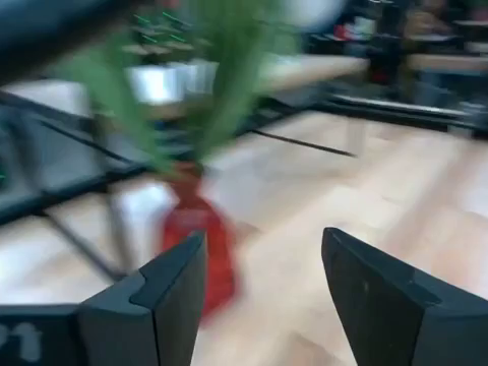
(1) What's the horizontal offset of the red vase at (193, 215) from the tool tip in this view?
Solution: Roughly 0.040 metres left.
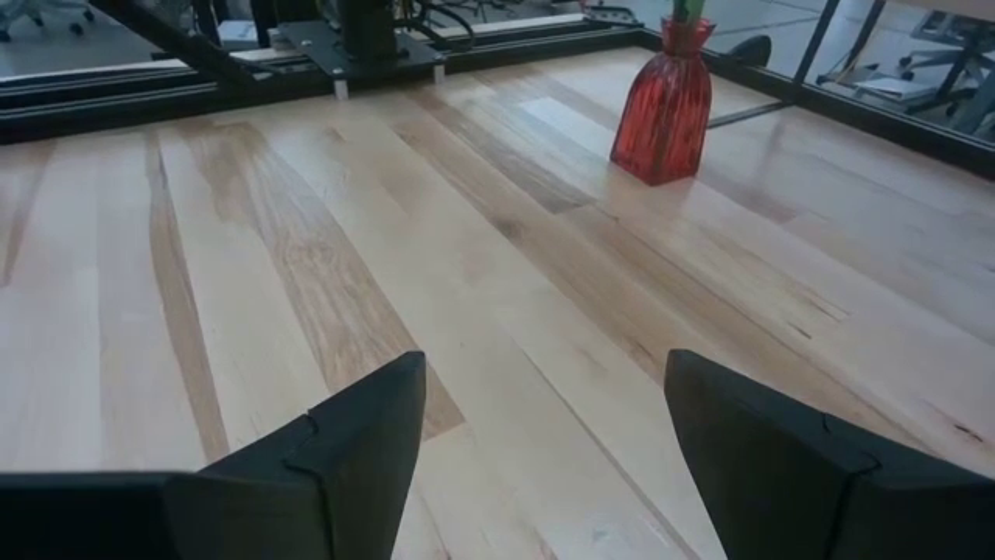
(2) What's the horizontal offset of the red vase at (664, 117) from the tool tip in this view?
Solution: Roughly 0.108 metres right.
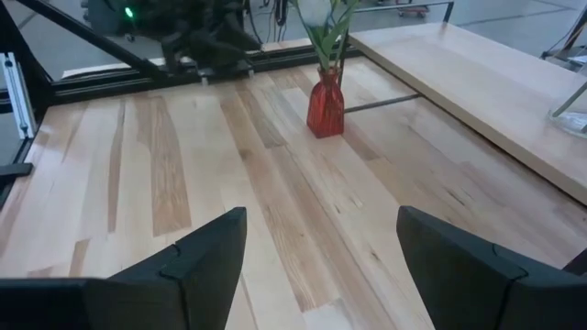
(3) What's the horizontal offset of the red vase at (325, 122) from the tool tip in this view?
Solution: Roughly 0.039 metres right.
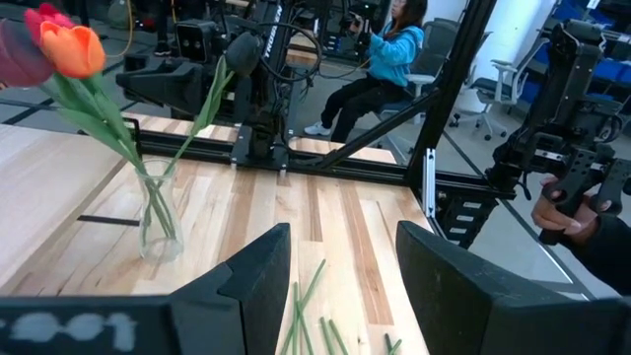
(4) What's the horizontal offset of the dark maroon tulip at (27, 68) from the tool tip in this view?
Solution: Roughly 0.234 metres left.
